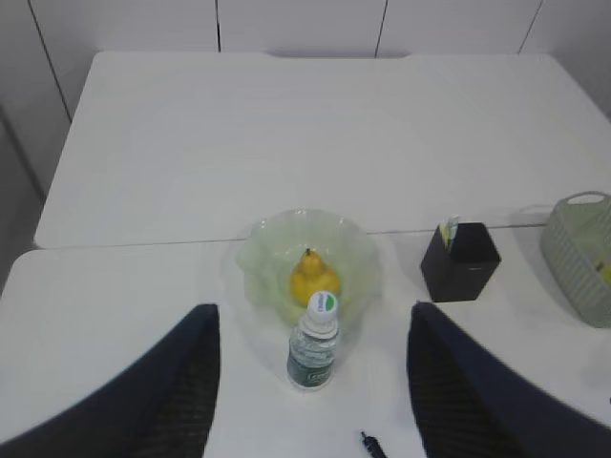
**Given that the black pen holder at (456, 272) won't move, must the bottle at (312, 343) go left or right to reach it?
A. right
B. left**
A

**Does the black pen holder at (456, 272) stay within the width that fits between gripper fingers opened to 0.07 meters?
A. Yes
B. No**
B

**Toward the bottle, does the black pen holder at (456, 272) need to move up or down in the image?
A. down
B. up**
A

